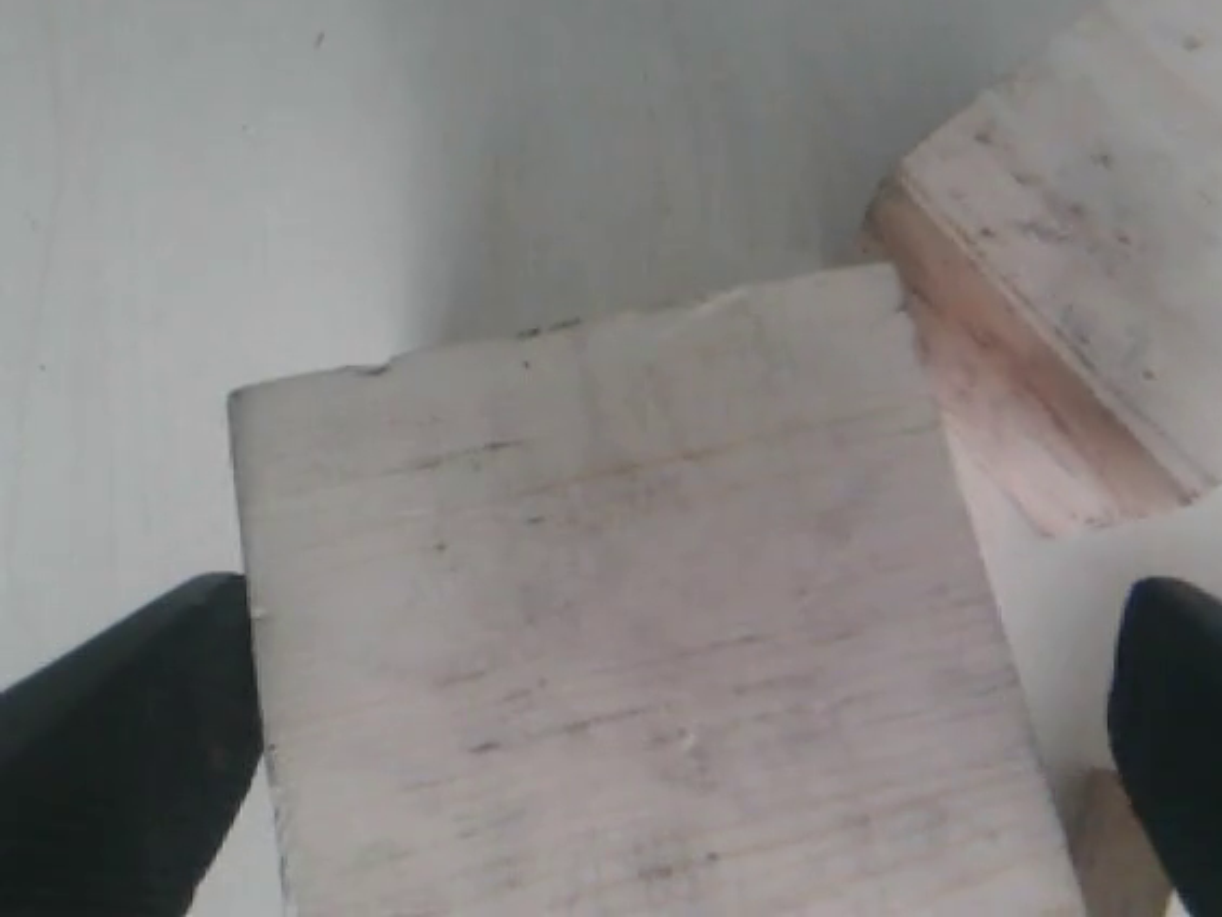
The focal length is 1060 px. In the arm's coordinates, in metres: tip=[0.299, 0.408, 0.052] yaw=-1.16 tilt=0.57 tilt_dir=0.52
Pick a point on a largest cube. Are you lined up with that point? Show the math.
Largest cube: at (630, 617)
Spot straight below the gripper: (684, 639)
Offset right in the image: about -0.006 m
Offset up in the image: about 0.002 m
Image right, in the arm's axes = (cos(yaw), sin(yaw)) = (cos(-1.16), sin(-1.16)) = (0.399, -0.917)
Image up, in the arm's axes = (-sin(yaw), cos(yaw)) = (0.917, 0.399)
Move = offset right * image right + offset up * image up = -0.006 * (0.399, -0.917) + 0.002 * (0.917, 0.399) = (-0.001, 0.006) m
New position = tip + move = (0.299, 0.408) + (-0.001, 0.006) = (0.298, 0.414) m
Distance to move = sqrt((-0.001)^2 + 0.006^2) = 0.006 m
Lined up (within 0.02 m)? 0.006 < 0.02, so yes
